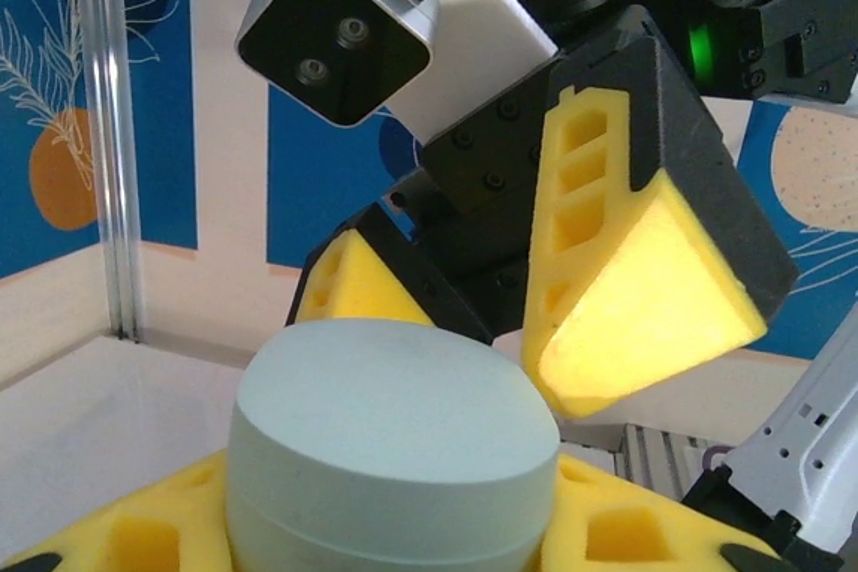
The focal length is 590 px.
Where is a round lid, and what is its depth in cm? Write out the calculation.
Pixel: (390, 439)
Edges: (234, 413), (554, 467)
Size in pixels = sqrt((554 - 234)^2 + (467 - 413)^2) = 325 px
Actual size ≈ 3.4 cm
Depth = focal length * actual size / size in pixels = 590 * 3.4 / 325 = 6.2 cm
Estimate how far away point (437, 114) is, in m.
0.173
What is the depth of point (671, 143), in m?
0.096
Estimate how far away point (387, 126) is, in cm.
70.7
